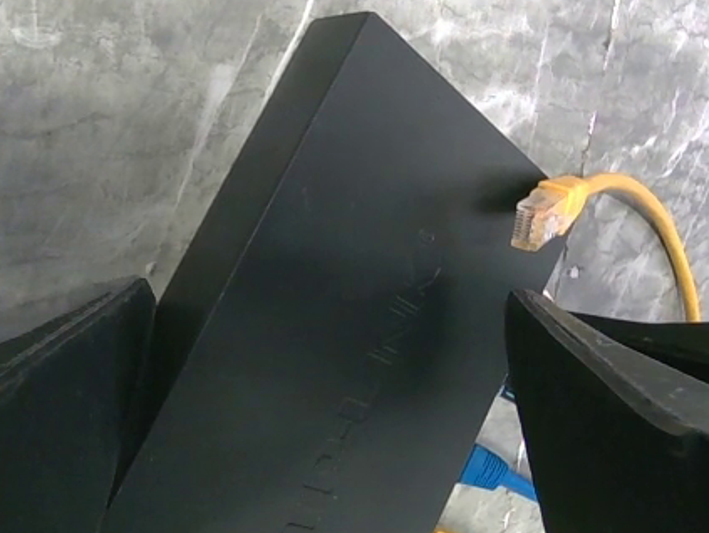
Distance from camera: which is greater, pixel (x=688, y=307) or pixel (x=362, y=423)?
Pixel (x=688, y=307)
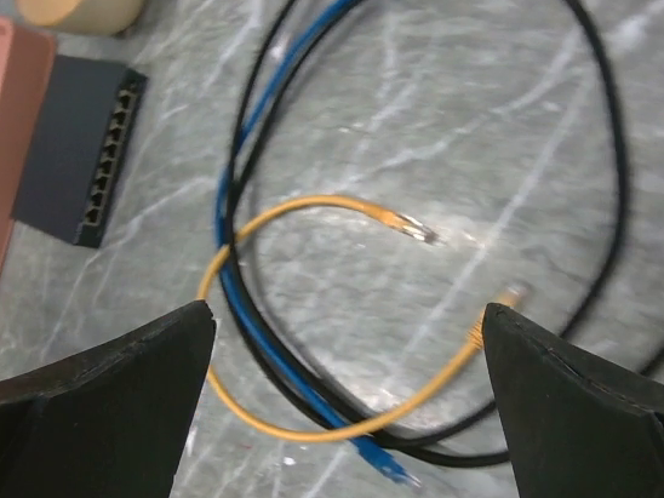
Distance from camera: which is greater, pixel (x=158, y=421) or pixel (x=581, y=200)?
Pixel (x=581, y=200)
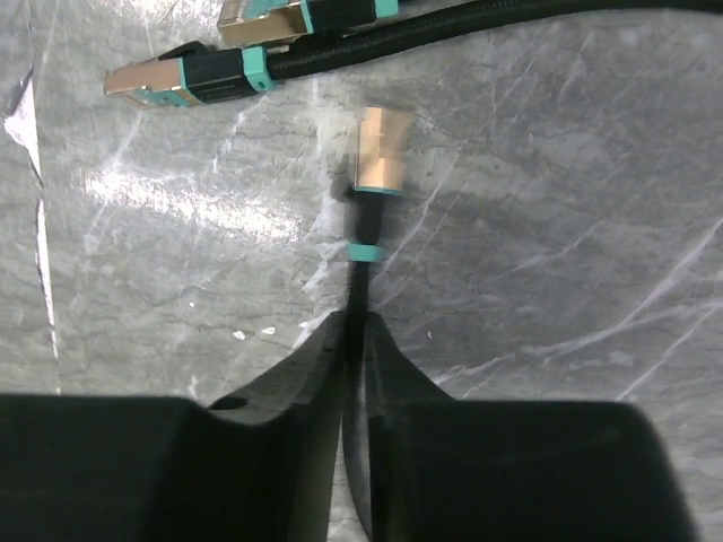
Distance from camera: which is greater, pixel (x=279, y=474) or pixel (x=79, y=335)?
Pixel (x=79, y=335)
